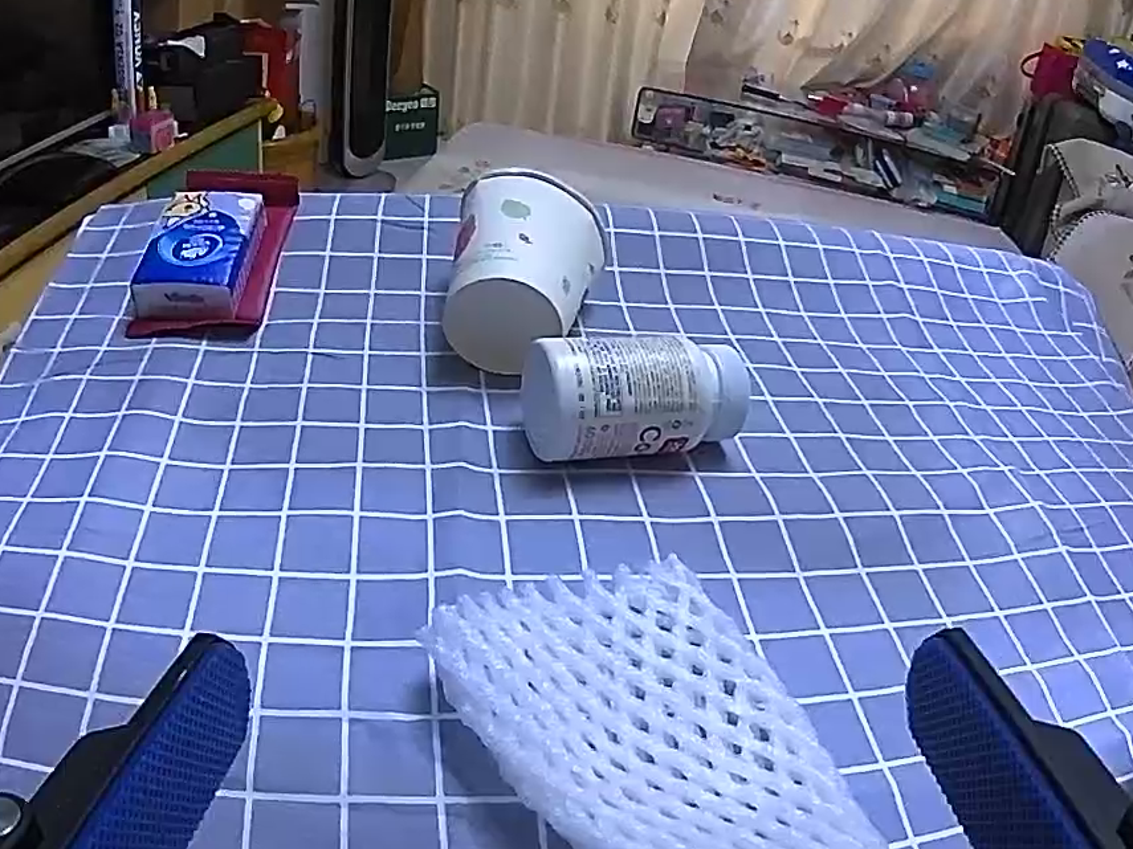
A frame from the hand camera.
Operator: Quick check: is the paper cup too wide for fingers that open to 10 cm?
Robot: no
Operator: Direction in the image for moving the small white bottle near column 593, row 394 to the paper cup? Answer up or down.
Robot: up
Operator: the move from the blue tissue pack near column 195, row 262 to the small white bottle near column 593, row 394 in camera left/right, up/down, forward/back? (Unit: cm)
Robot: 18.7 cm right, 6.6 cm down, 6.5 cm back
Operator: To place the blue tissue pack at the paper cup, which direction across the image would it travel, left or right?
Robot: right
